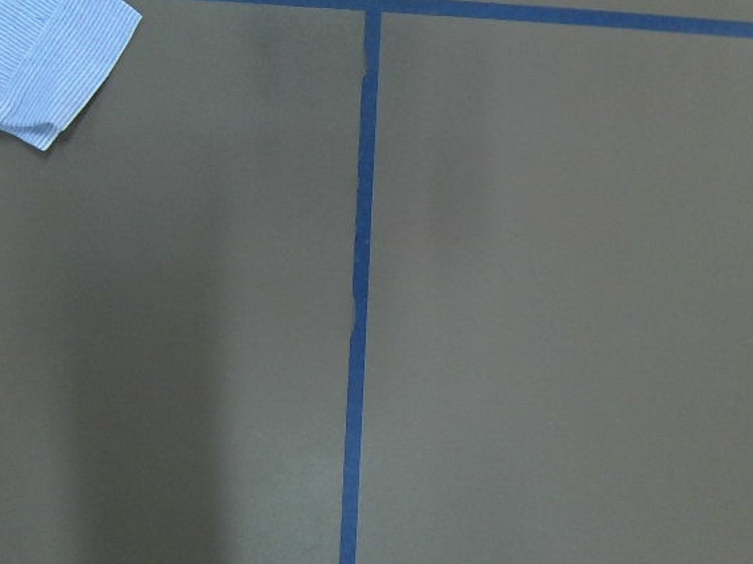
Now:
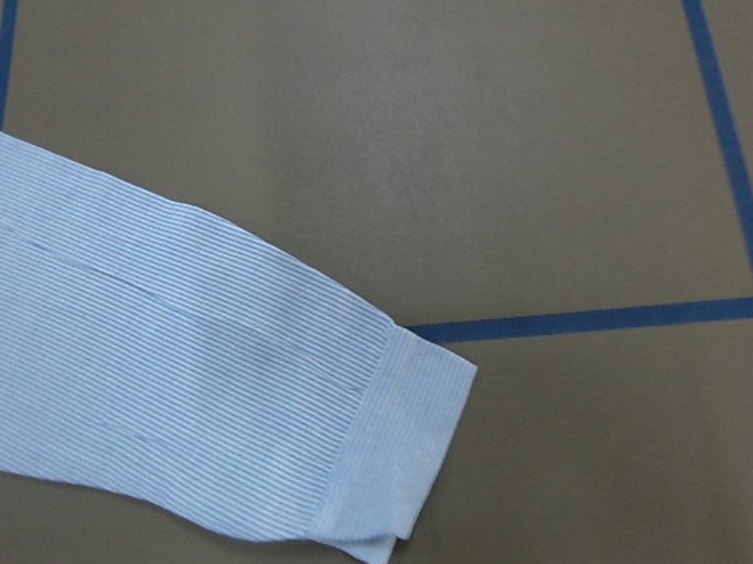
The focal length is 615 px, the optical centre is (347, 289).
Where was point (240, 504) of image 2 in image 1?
out of view
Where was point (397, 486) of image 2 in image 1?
[61, 93]
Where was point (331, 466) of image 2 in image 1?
[13, 73]
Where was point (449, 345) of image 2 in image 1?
out of view
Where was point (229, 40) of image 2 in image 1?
out of view
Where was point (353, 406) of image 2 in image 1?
[37, 31]
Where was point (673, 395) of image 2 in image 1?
[282, 59]
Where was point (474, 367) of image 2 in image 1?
[139, 16]
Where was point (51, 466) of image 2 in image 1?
out of view
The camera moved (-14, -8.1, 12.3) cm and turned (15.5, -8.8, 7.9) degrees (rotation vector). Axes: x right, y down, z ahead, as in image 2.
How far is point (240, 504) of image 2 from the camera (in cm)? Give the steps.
Same point in image 1: out of view, so can't triangulate
Depth ≈ 28.4 cm
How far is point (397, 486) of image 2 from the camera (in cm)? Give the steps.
Same point in image 1: (61, 93)
Lens distortion: small
Without the rotation = (61, 93) rotated by (-15.5, 8.8, -7.9) degrees = (167, 302)
Parallax in x = 167 − 397 = -230 px
Pixels from centre = 167 − 347 = -180 px
Depth = (focal length × move right − pixels from centre × move ahead) ÷ parallax = (615 × (-14) − (-180) × 12.3) ÷ (-230) = (-8610 − (-2214)) ÷ (-230) = -6396 ÷ (-230) = 27.8 cm
